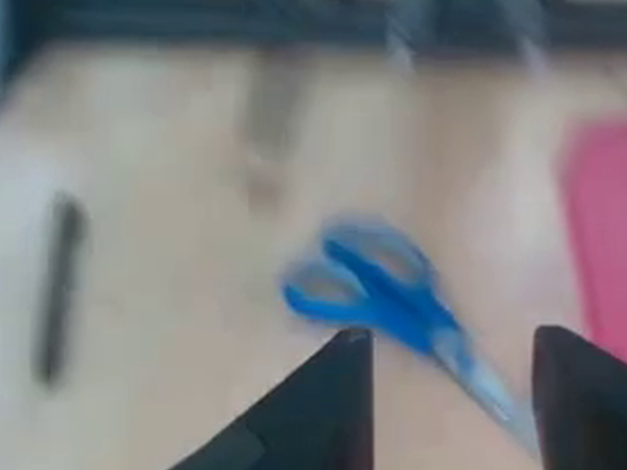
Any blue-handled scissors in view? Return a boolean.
true
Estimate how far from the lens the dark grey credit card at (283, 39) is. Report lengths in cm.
This image doesn't seem to have a dark grey credit card in it.
